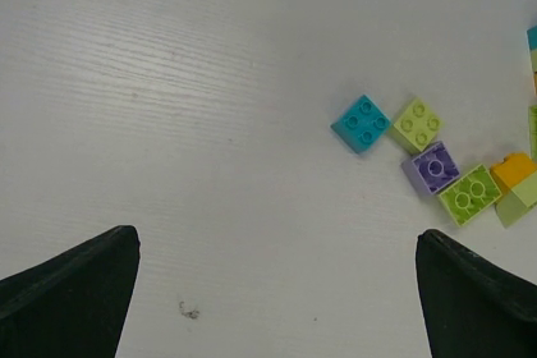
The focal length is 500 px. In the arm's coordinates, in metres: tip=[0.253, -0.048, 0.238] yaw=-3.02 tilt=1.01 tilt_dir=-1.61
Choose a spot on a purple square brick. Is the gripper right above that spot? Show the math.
Purple square brick: at (431, 170)
Going straight down, the gripper lands at: (210, 235)
Gap right in the image ≈ 0.172 m
Gap up in the image ≈ 0.052 m
Image right, in the arm's axes = (cos(yaw), sin(yaw)) = (cos(-3.02), sin(-3.02)) = (-0.993, -0.121)
Image up, in the arm's axes = (-sin(yaw), cos(yaw)) = (0.121, -0.993)
Move = gap right × image right + gap up × image up = 0.172 × (-0.993, -0.121) + 0.052 × (0.121, -0.993) = (-0.165, -0.072) m
Target = tip + move = (0.253, -0.048) + (-0.165, -0.072) = (0.088, -0.120) m
Length of the move = √((-0.165)² + (-0.072)²) = 0.180 m
Lined up (within 0.02 m)? 0.180 ≥ 0.02, so no
